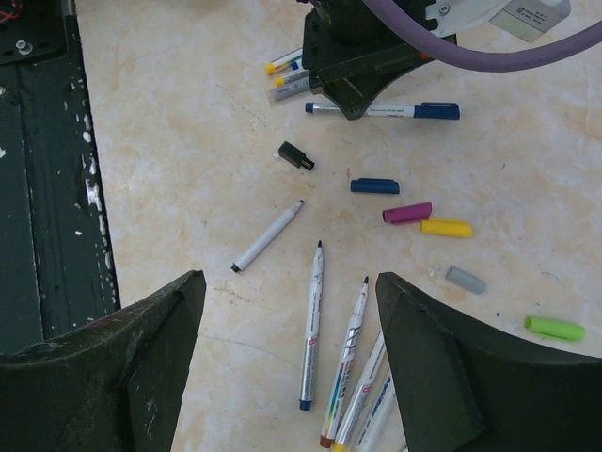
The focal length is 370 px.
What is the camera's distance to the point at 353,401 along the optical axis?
284 millimetres

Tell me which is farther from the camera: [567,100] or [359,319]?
[567,100]

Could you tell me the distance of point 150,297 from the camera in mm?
116

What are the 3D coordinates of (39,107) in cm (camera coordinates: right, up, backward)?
(-25.7, 12.0, -36.0)

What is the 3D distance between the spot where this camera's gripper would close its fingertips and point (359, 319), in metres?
0.166

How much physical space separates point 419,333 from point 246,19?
38.2cm

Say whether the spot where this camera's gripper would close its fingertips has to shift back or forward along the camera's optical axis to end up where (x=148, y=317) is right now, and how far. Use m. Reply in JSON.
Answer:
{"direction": "back", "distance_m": 0.053}

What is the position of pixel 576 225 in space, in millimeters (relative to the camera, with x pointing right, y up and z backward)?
(240, 3, -318)

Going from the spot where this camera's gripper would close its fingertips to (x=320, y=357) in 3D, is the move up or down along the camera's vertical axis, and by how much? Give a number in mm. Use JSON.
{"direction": "down", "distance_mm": 84}

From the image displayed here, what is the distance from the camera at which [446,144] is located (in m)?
0.340

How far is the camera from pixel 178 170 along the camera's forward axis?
0.342 metres

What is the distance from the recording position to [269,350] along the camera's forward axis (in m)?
0.302

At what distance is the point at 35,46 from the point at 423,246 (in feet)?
1.400

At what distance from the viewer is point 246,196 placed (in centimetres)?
33.4

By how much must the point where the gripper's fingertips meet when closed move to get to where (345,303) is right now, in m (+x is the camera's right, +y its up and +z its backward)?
(0.041, -0.042, -0.160)

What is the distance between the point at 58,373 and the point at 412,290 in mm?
97

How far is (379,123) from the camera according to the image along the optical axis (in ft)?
1.137

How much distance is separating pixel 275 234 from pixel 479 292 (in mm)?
177

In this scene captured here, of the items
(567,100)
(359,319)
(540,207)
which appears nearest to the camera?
(359,319)

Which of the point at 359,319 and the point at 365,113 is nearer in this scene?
the point at 359,319

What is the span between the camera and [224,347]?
0.304 meters

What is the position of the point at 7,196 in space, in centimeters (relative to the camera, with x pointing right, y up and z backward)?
(-27.0, 3.0, -33.4)

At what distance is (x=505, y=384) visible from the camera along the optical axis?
60mm

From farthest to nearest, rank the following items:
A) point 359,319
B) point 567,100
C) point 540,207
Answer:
point 567,100
point 540,207
point 359,319

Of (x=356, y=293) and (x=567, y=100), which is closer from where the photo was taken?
(x=356, y=293)

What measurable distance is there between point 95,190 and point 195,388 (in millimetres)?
200

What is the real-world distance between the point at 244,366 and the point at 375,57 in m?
0.249
